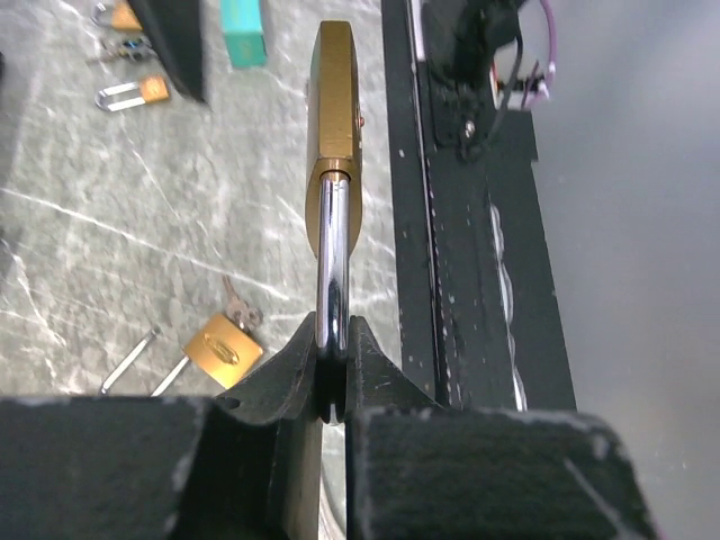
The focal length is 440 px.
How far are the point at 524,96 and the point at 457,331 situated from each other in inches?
11.08

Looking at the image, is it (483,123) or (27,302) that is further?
(483,123)

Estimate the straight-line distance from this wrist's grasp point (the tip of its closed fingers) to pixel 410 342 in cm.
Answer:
27.3

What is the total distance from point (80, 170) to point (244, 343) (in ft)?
0.819

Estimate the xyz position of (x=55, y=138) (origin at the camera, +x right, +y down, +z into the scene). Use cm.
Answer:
(-31.0, -13.7, 44.5)

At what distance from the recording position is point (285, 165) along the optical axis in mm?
454

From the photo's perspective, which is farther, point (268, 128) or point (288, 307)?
point (268, 128)

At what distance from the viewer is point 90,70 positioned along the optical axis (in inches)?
18.59

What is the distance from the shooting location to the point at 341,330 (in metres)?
0.108

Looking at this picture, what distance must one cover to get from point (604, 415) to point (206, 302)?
1.247ft

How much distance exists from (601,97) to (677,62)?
123mm

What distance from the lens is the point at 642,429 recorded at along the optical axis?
15.65 inches

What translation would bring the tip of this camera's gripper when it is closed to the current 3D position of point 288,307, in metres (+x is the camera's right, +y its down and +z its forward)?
(-0.059, 0.015, 0.262)

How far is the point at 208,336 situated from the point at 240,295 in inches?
1.93

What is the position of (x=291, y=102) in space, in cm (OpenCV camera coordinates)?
(-7.2, -18.5, 47.8)

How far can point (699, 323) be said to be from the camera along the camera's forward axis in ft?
1.418

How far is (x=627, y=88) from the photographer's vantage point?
514 mm

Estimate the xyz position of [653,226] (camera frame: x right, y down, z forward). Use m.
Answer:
(0.311, -0.049, 0.461)

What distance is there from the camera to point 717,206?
1.558ft

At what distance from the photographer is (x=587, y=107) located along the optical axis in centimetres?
50.1

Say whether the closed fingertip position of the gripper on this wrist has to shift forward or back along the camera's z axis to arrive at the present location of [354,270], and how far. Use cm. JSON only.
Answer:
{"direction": "forward", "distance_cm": 27.7}

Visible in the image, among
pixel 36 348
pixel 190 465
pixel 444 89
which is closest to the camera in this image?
pixel 190 465

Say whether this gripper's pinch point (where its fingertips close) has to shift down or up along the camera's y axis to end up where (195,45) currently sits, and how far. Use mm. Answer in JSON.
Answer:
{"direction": "up", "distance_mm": 100}

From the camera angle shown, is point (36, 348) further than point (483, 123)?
No

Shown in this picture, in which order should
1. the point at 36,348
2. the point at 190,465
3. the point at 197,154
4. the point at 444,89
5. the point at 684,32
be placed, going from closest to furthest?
the point at 190,465, the point at 36,348, the point at 197,154, the point at 444,89, the point at 684,32

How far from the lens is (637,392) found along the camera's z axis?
0.407 m

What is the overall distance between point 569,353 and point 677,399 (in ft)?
0.357
